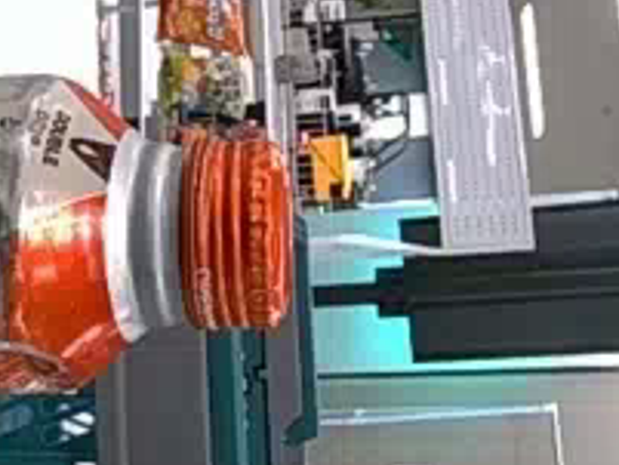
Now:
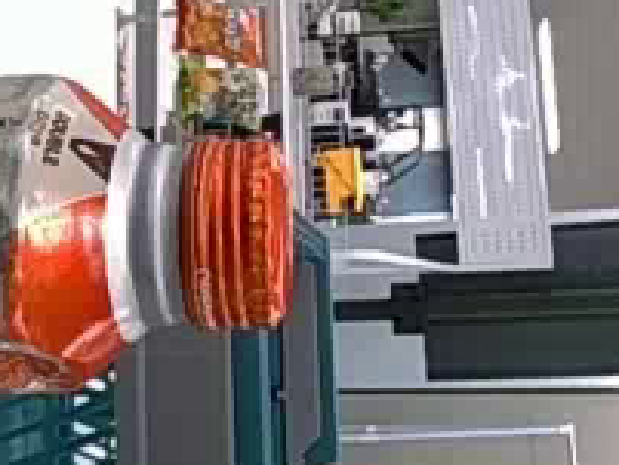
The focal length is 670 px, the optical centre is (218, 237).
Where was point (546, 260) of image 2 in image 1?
[528, 242]
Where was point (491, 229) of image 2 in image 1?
[473, 213]
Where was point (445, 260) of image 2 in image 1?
[428, 244]
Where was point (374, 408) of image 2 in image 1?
[362, 391]
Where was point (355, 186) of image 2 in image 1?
[342, 173]
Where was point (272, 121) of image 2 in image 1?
[256, 109]
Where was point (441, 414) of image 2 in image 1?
[429, 395]
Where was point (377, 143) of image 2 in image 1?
[363, 130]
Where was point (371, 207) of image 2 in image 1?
[358, 195]
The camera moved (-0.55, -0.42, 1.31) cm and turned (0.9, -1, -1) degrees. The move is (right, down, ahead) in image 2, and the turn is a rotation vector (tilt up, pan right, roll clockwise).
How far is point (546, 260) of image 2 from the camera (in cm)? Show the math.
Same point in image 1: (528, 242)
Lens distortion: small
With the camera's turn undone = (528, 242) rotated by (-0.9, 1, 1) degrees = (542, 258)
Disparity in x = 542 − 546 = -4 px, too small to triangulate
Depth ≈ 142.7 cm
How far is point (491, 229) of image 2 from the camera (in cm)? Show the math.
Same point in image 1: (473, 213)
Lens distortion: small
With the camera's turn undone = (473, 213) rotated by (-0.9, 1, 1) degrees = (487, 228)
Disparity in x = 487 − 491 = -4 px, too small to triangulate
Depth ≈ 146.4 cm
